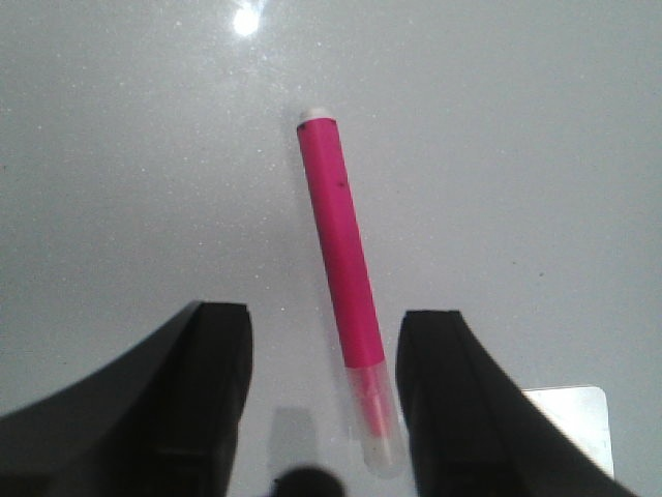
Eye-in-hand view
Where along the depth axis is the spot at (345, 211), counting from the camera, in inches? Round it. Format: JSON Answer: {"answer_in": 7}
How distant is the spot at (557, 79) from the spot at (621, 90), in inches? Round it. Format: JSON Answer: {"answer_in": 1}
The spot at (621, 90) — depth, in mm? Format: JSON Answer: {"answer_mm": 206}
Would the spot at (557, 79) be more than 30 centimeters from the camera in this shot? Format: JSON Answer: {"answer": false}
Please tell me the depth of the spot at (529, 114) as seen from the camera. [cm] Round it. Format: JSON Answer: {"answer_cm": 20}
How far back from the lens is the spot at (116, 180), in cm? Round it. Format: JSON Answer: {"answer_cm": 20}
